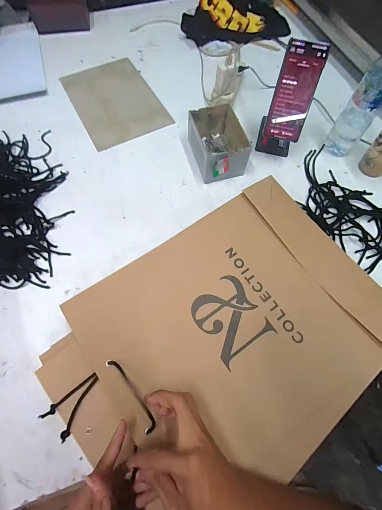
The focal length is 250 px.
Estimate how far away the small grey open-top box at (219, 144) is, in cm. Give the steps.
Opposite edges: (211, 106), (228, 179)
True span across the line of sight ≈ 16.7 cm
Span in the image = sqrt((228 - 211)^2 + (179 - 106)^2) = 75 px
Distance from the camera = focal length * true span / span in the image = 250 * 16.7 / 75 = 55.7 cm
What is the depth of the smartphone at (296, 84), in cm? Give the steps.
Opposite edges: (310, 41), (282, 139)
True span across the line of sight ≈ 20.3 cm
Span in the image = sqrt((310 - 282)^2 + (139 - 41)^2) = 102 px
Distance from the camera = focal length * true span / span in the image = 250 * 20.3 / 102 = 49.8 cm
